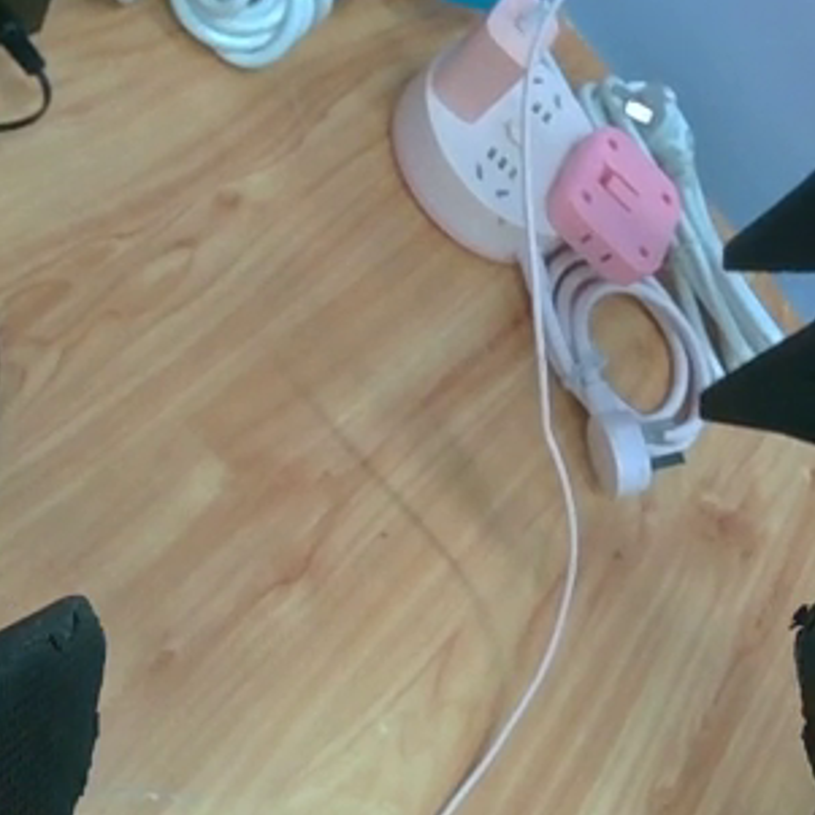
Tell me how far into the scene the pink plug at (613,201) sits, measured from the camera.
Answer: approx. 52 cm
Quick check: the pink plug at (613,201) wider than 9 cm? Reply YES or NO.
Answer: NO
